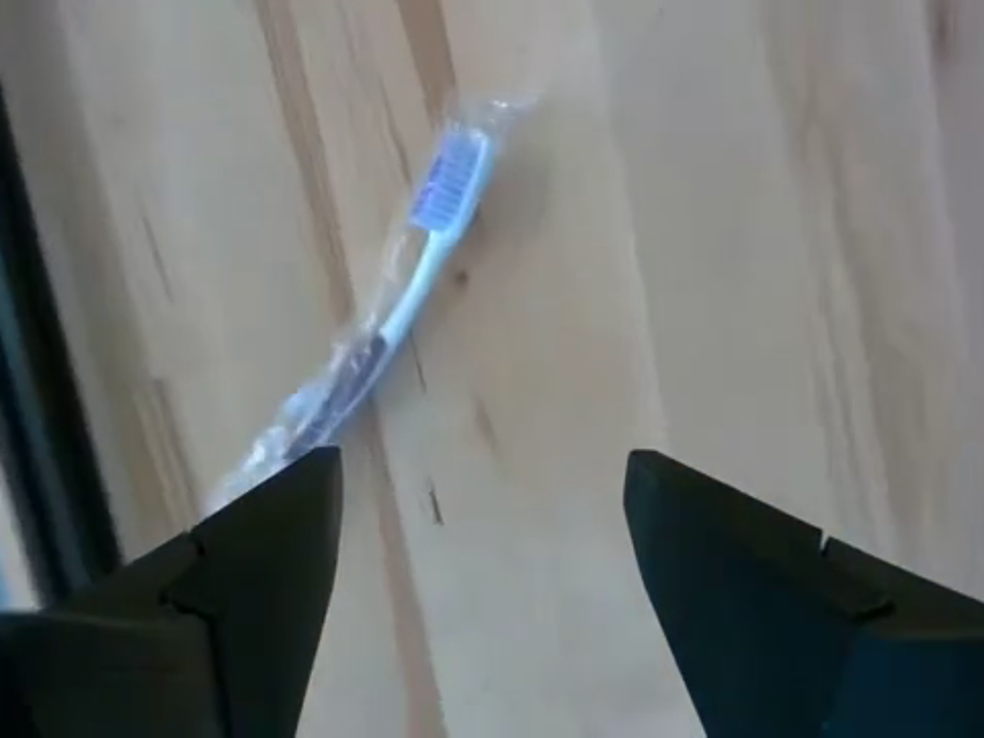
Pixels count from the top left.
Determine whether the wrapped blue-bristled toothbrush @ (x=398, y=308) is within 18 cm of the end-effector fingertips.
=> yes
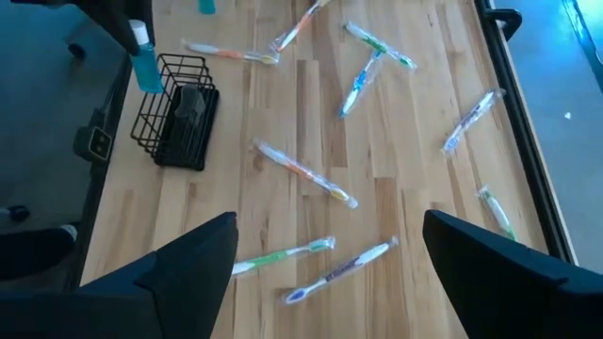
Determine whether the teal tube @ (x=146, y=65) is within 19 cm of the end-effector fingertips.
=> no
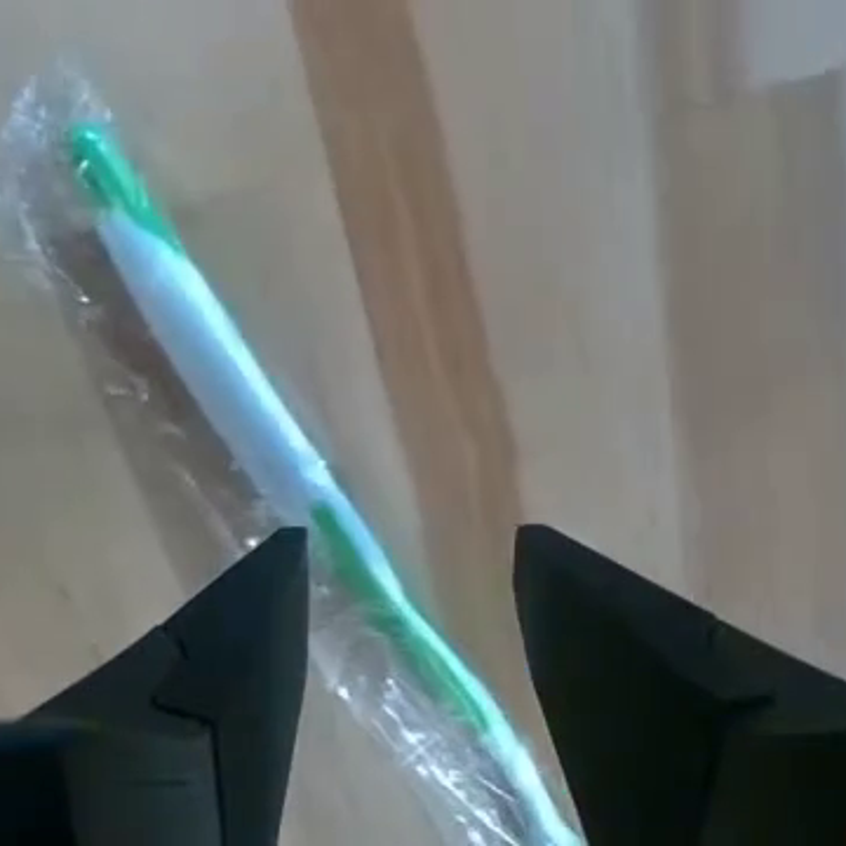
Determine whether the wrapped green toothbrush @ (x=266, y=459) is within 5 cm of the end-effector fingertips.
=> yes
